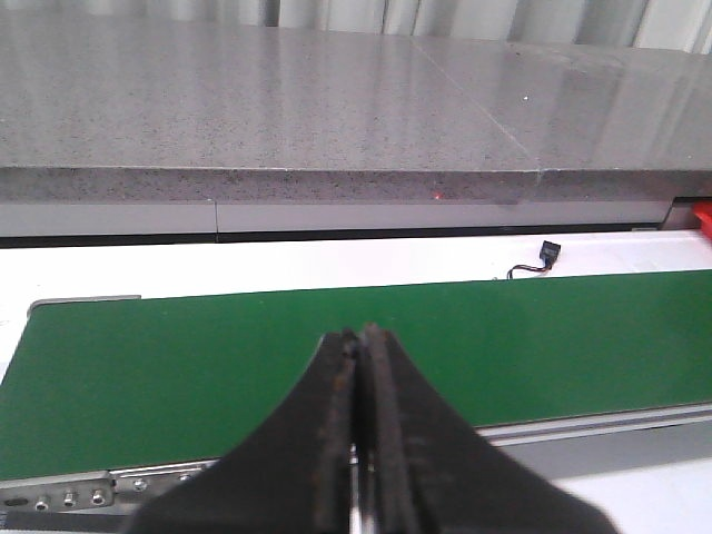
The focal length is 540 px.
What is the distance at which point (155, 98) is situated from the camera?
715 millimetres

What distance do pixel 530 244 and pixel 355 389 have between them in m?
0.618

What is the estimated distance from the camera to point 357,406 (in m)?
0.109

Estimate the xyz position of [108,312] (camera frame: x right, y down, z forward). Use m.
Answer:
(-0.189, 0.053, 0.417)

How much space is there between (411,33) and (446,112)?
1.525 ft

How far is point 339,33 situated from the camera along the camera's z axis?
3.674ft

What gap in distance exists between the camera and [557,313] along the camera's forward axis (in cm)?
46.5

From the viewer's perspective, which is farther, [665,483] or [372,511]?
[665,483]

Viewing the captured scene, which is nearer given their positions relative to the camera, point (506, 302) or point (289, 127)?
point (506, 302)

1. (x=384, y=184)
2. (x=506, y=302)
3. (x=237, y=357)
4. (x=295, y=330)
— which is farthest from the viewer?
(x=384, y=184)

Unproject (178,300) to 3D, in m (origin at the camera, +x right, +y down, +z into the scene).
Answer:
(-0.141, 0.046, 0.434)

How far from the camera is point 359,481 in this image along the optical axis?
102mm

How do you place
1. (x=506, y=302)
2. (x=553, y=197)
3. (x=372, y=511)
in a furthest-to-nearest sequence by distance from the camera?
(x=553, y=197), (x=506, y=302), (x=372, y=511)

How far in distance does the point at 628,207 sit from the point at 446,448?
0.739m

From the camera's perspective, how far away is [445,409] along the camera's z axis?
0.084 m

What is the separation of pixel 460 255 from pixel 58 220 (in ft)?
1.464

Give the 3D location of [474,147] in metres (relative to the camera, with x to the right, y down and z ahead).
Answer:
(0.148, -0.120, 0.689)

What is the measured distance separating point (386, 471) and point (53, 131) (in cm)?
64.2

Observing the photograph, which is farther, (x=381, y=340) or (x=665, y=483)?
(x=665, y=483)

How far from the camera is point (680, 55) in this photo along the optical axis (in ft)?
4.221

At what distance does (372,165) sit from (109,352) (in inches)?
13.49

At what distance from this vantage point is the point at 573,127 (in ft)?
2.566

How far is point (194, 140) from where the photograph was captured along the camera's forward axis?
0.621 meters
